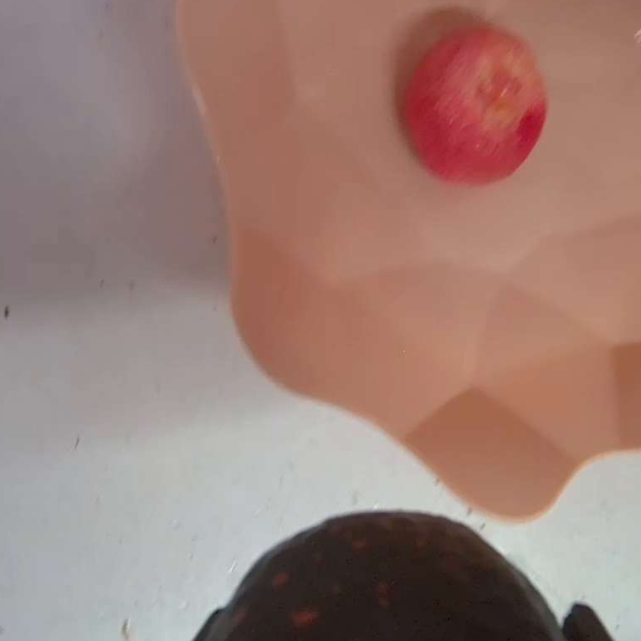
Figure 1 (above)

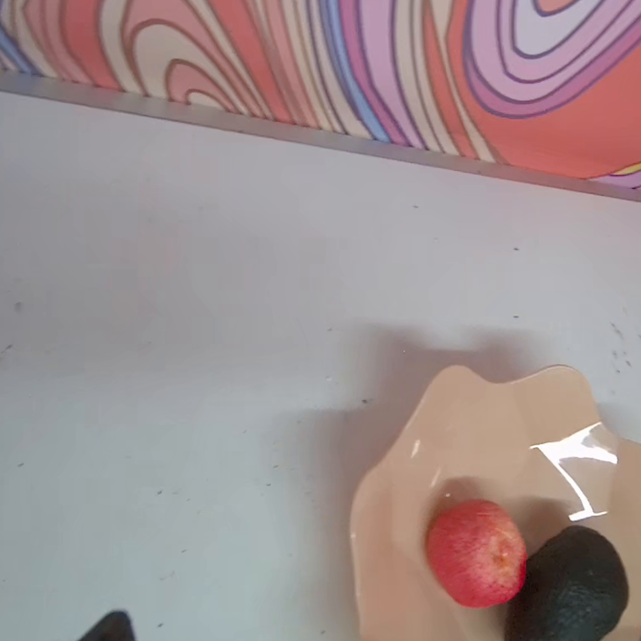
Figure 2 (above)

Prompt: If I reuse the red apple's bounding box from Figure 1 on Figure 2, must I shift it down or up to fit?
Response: down

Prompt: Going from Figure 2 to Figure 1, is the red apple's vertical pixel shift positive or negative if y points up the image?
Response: positive

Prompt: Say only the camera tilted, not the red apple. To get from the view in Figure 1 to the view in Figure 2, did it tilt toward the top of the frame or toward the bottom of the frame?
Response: toward the top of the frame

